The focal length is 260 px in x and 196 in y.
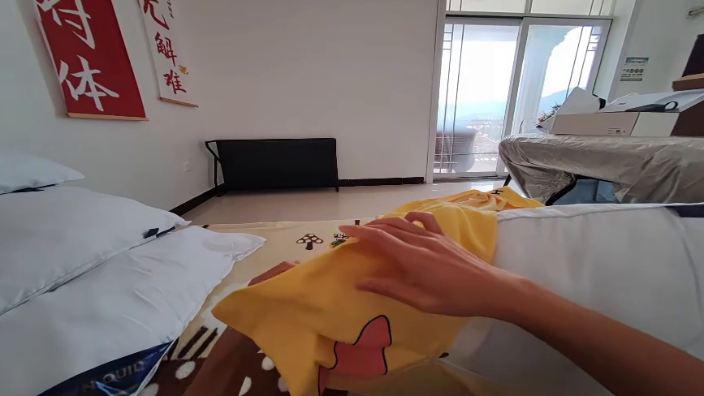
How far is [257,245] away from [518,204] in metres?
0.867

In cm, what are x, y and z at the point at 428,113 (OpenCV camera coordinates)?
(75.9, -112.4, 250.6)

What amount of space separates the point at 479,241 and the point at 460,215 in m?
0.044

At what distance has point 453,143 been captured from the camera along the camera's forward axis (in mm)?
3020

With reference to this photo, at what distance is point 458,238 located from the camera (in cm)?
29.9

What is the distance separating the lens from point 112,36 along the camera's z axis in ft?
4.143

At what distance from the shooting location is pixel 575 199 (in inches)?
78.10

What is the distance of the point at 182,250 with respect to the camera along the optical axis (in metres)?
0.656

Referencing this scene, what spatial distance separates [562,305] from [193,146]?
2.445 m

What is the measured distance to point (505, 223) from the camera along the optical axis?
316 mm

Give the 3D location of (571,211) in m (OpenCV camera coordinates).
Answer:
(0.271, 0.021, 0.321)

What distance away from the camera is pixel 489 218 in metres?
0.324

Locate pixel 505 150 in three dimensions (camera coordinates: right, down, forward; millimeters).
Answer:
(984, -406, 1634)

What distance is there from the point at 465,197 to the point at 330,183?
1.774m

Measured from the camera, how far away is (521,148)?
1.461 m

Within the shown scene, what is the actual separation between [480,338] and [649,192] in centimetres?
116.8

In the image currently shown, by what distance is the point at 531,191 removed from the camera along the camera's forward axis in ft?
5.943

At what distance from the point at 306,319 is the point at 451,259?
0.137 meters
